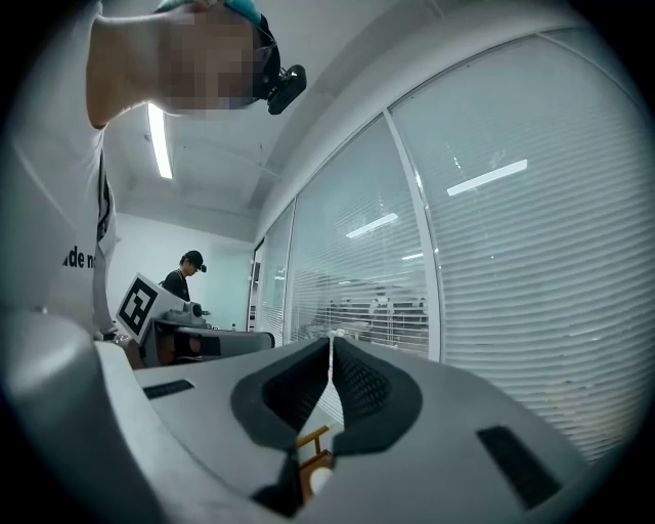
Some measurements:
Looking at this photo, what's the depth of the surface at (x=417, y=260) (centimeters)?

47.6cm.

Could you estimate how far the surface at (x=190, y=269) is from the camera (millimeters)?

1175mm.

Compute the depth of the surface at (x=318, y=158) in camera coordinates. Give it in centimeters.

123.3cm.

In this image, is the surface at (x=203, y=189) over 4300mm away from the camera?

No.

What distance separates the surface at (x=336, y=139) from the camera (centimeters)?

105.5cm.

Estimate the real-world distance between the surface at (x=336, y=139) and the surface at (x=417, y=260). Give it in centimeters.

117.9cm.

